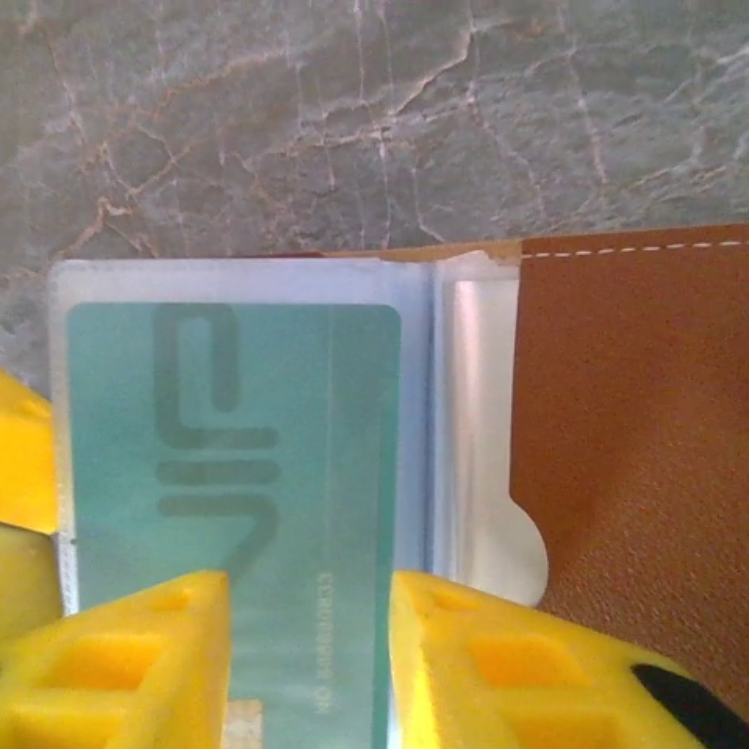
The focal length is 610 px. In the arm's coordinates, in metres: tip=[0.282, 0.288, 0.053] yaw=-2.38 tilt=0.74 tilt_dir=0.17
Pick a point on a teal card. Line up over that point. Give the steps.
Teal card: at (232, 485)
Going straight down, the gripper lands at: (354, 575)
Offset right in the picture: about -0.015 m
Offset up in the picture: about 0.016 m
Picture right, in the arm's axes = (cos(yaw), sin(yaw)) = (cos(-2.38), sin(-2.38)) = (-0.724, -0.690)
Picture up, in the arm's axes = (-sin(yaw), cos(yaw)) = (0.690, -0.724)
Move = offset right * picture right + offset up * picture up = -0.015 * (-0.724, -0.690) + 0.016 * (0.690, -0.724) = (0.022, -0.001) m
Target = tip + move = (0.282, 0.288) + (0.022, -0.001) = (0.304, 0.287) m
Distance to move = sqrt(0.022^2 + (-0.001)^2) = 0.022 m
Lined up to begin with (within 0.02 m)? 0.022 >= 0.02, so no
